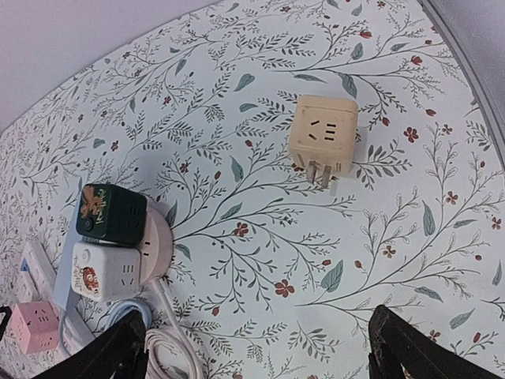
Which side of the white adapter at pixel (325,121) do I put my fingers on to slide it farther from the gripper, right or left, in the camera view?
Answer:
left
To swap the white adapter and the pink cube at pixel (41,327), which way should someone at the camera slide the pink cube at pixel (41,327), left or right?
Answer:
right
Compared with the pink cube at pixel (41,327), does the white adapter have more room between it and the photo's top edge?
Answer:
no
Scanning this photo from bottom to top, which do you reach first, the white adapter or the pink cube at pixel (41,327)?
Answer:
the pink cube
